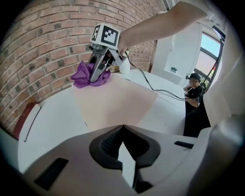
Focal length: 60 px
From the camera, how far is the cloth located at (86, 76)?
16.9 centimetres.

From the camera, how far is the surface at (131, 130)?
8.5 centimetres.

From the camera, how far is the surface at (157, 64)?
96.2 centimetres.

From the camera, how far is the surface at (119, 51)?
19.5 centimetres.

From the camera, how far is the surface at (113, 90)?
20.4 centimetres.

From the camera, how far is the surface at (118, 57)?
20.3 centimetres.

